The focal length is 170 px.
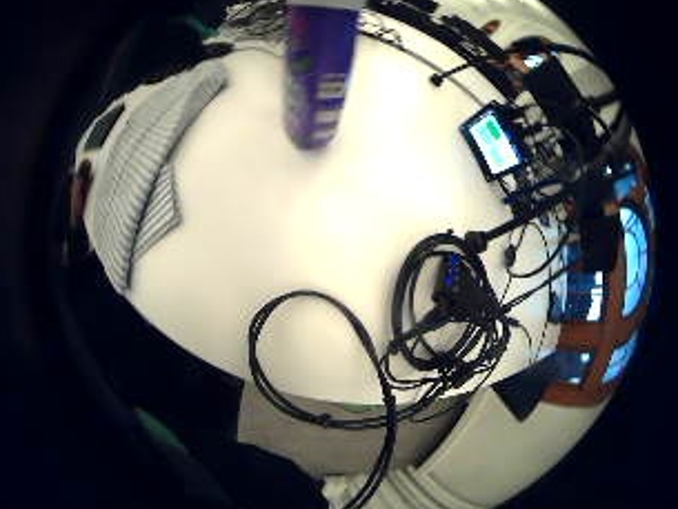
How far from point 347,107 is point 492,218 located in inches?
11.97

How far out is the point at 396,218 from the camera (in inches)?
7.50

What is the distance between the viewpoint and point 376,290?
18.3 centimetres

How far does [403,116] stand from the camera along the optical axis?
20.1cm

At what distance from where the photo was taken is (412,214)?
19.4 cm

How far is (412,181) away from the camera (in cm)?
19.6

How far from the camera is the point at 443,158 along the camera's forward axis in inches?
8.20

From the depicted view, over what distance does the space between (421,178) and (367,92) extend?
17.4 centimetres

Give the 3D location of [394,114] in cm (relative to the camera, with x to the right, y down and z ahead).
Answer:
(8.4, -21.8, 19.8)

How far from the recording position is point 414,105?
0.676 feet

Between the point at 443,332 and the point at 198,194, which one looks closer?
the point at 198,194

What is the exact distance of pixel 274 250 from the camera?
16.5cm

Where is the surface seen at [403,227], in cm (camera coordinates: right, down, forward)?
(7.7, -3.2, 19.1)

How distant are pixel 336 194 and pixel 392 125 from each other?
148 millimetres

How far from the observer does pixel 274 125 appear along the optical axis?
16.8 centimetres

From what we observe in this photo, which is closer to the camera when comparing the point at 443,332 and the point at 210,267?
the point at 210,267

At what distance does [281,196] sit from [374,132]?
0.155 meters

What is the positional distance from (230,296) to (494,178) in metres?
0.449

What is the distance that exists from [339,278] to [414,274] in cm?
8.8

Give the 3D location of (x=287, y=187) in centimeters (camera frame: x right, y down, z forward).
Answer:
(-5.6, -7.2, 17.0)
